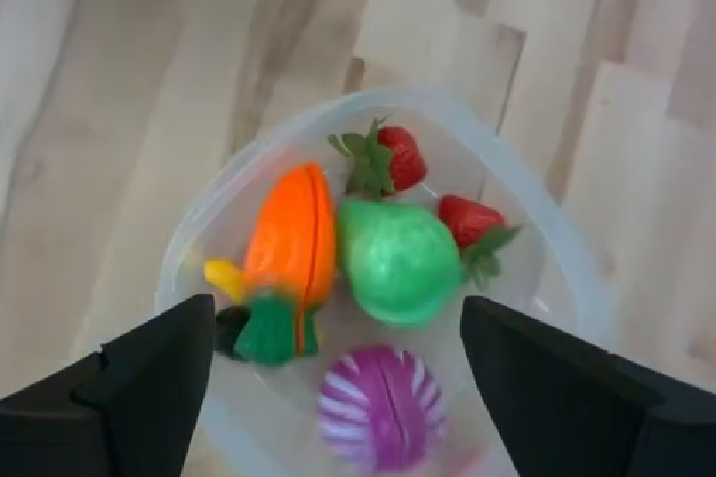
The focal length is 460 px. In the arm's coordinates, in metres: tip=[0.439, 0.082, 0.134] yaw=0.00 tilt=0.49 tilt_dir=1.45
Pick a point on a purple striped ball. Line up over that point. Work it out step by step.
Purple striped ball: at (380, 409)
Spot straight below the gripper: (310, 306)
Error right in the picture ≈ 0.029 m
Error up in the picture ≈ -0.043 m
Picture right, in the arm's axes = (cos(yaw), sin(yaw)) = (cos(0.00), sin(0.00)) = (1.000, 0.000)
Picture up, in the arm's axes = (-sin(yaw), cos(yaw)) = (0.000, 1.000)
Move = error right × picture right + error up × picture up = 0.029 × (1.000, 0.000) + (-0.043) × (0.000, 1.000) = (0.029, -0.043) m
New position = tip + move = (0.439, 0.082) + (0.029, -0.043) = (0.468, 0.039) m
Distance to move = √(0.029² + (-0.043)²) = 0.052 m
Lined up already (within 0.02 m)? 0.052 ≥ 0.02, so no
